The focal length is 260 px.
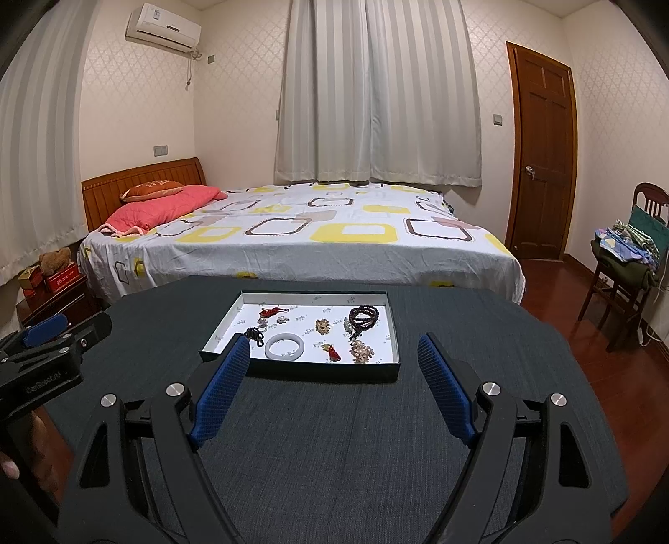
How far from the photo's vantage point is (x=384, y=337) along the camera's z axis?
0.452 m

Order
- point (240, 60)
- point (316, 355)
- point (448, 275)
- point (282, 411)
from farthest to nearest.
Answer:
point (240, 60)
point (448, 275)
point (316, 355)
point (282, 411)

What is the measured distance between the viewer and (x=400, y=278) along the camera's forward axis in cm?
68.8

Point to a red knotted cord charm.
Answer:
[271, 311]

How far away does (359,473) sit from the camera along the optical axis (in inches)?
8.98

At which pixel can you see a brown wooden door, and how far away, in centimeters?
(542, 155), 152.5 centimeters

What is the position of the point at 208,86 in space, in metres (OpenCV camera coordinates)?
(-1.210, -1.749, 1.778)

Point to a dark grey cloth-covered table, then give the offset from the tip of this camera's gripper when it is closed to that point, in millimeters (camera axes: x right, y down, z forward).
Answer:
(335, 440), offset (0, 178, 145)

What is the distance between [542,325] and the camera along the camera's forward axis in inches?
16.78

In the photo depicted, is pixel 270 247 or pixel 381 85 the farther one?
pixel 381 85

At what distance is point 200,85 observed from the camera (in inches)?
69.92

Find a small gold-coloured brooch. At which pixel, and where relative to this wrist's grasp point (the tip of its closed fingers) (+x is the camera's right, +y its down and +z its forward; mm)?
(322, 325), offset (-24, 70, 354)

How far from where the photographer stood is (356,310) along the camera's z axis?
52.4 cm

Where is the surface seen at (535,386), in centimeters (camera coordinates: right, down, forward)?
(33.0, 19.1, 29.3)

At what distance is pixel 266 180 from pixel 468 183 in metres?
1.705

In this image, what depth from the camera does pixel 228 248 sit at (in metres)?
0.777

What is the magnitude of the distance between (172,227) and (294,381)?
1.099 metres

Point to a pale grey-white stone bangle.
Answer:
(285, 346)

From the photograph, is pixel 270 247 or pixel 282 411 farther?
pixel 270 247

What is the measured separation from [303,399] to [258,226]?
77.0cm

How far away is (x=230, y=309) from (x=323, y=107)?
70.26 inches

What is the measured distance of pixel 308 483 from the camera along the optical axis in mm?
218
